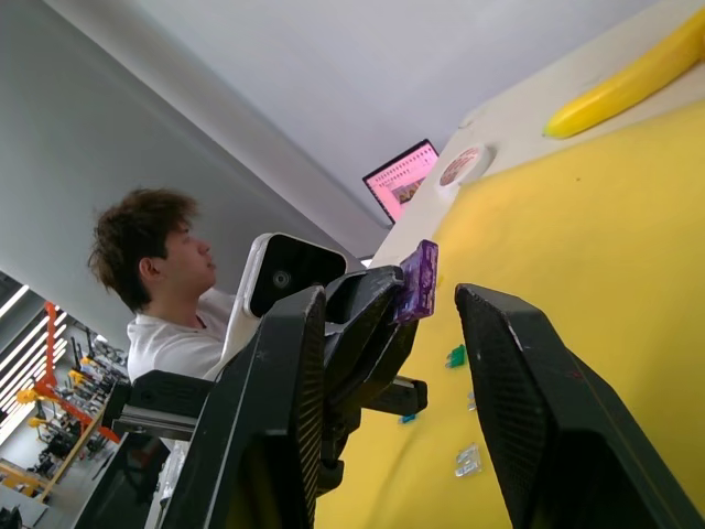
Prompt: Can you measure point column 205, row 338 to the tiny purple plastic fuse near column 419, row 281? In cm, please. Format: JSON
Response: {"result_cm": 81.7}

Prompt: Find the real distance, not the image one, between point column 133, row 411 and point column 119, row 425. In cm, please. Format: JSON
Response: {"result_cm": 0.6}

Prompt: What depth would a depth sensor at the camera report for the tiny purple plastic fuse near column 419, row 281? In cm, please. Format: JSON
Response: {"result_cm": 10.6}

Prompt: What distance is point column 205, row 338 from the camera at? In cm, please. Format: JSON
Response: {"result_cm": 85.1}

